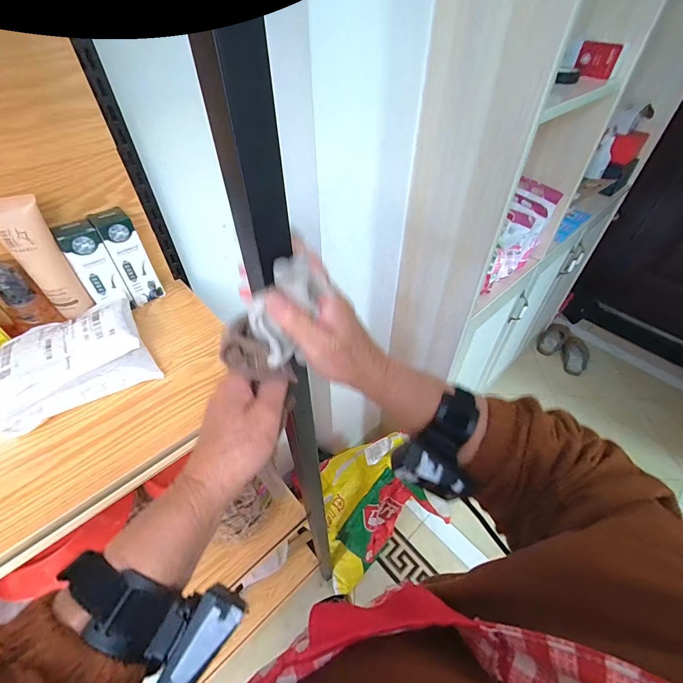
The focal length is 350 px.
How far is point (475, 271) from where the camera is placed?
761 mm

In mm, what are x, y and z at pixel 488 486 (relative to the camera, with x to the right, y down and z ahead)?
(128, 127, 307)

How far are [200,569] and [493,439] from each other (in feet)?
2.18

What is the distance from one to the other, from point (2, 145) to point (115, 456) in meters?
0.35

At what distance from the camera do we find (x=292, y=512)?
2.561 feet

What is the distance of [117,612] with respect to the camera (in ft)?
0.66

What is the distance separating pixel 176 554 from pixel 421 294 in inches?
30.88

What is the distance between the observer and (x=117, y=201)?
456 mm

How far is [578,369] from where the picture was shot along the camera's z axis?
5.786 ft

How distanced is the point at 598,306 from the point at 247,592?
2.06 meters

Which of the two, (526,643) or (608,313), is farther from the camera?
(608,313)

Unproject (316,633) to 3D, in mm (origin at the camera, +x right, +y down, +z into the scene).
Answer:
(-18, 201, 242)

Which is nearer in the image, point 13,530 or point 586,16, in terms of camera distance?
point 13,530

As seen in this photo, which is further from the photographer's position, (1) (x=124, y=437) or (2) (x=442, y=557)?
(2) (x=442, y=557)

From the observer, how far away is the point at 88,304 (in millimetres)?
467

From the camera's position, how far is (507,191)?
0.61 meters

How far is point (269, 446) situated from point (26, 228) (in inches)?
14.52

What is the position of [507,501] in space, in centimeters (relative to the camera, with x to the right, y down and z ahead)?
(14.1, 13.5, 29.8)

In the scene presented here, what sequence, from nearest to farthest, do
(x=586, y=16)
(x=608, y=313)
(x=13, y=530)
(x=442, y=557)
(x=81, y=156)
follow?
(x=13, y=530)
(x=81, y=156)
(x=586, y=16)
(x=442, y=557)
(x=608, y=313)

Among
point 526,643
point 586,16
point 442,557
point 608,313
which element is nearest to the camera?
point 526,643

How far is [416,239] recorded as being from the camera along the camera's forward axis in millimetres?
819

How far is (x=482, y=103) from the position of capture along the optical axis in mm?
573

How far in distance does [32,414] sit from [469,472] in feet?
1.45
